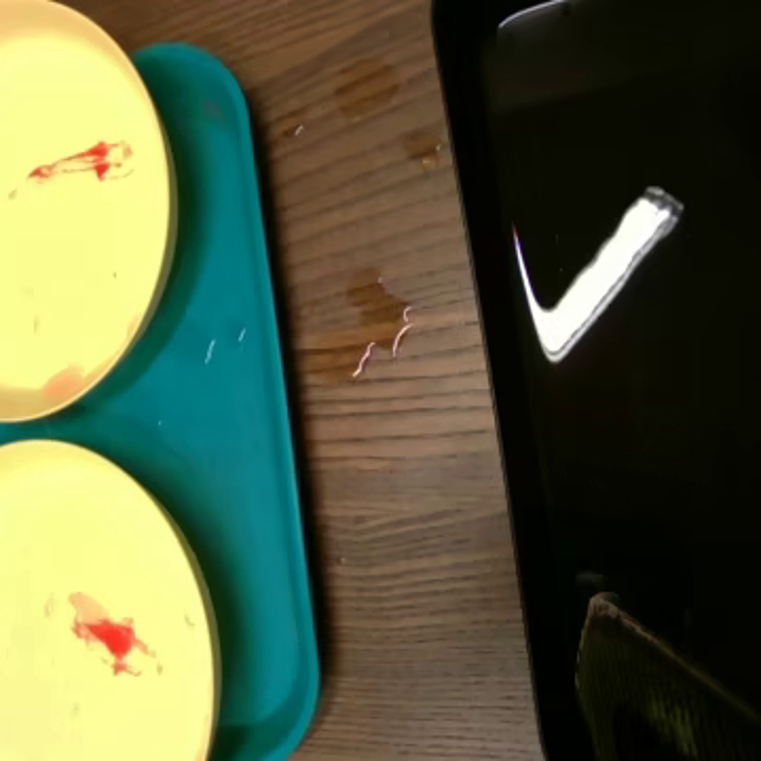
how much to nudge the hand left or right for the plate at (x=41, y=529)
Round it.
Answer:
Left by 11 cm
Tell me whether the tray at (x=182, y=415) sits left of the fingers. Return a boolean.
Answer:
True
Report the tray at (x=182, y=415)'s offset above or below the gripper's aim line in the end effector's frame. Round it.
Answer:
Down by 6 cm
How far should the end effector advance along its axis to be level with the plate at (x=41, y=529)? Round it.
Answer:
18 cm
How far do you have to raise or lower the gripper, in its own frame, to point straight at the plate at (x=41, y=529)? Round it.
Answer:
Down by 12 cm
